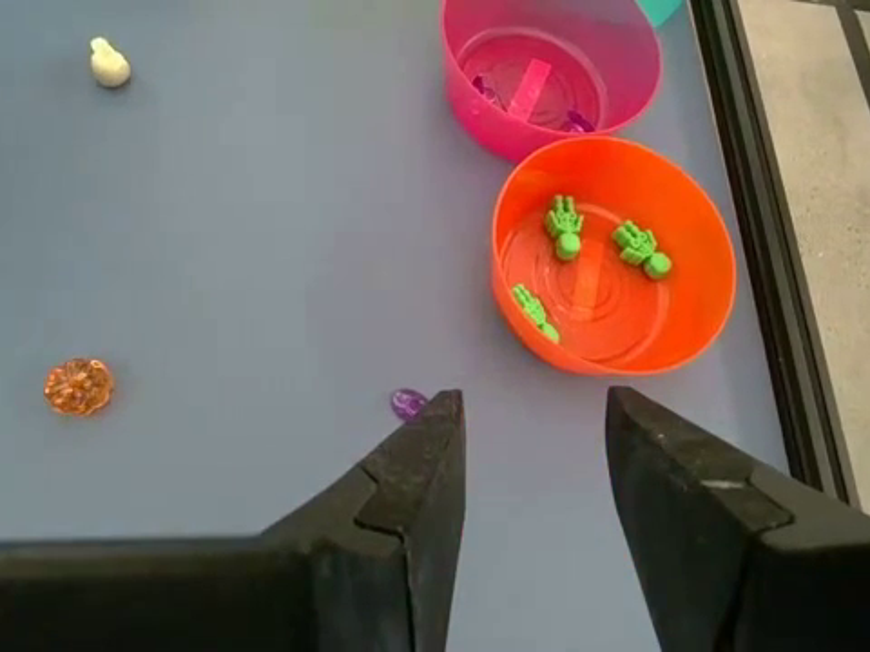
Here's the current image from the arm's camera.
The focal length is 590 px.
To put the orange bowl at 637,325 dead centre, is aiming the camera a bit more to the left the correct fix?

no

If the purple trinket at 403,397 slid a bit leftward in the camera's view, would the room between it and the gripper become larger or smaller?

larger

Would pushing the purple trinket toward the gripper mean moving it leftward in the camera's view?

no

